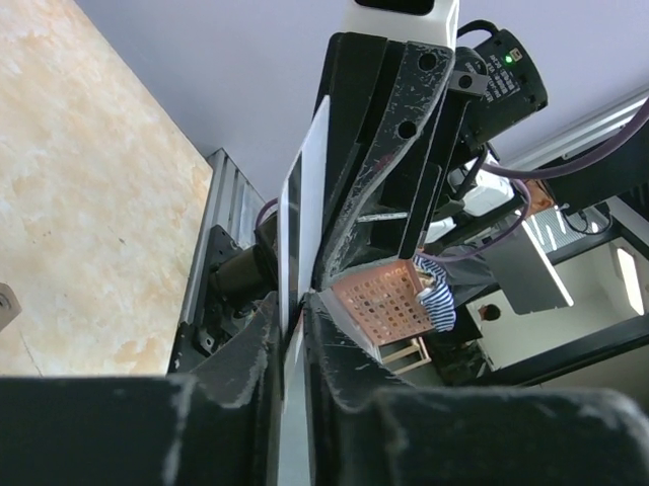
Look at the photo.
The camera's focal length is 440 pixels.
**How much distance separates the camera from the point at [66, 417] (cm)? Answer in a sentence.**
Relative to the camera, the point at [66, 417] sits at a depth of 3.1 cm.

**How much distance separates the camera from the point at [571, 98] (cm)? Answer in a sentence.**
Relative to the camera, the point at [571, 98] sits at a depth of 73.7 cm.

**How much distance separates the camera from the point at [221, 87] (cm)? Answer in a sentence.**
Relative to the camera, the point at [221, 87] sits at a depth of 66.0 cm.

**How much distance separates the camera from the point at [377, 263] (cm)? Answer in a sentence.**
Relative to the camera, the point at [377, 263] sits at a depth of 20.7 cm.

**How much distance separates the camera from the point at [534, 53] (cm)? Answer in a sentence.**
Relative to the camera, the point at [534, 53] sits at a depth of 67.9 cm.

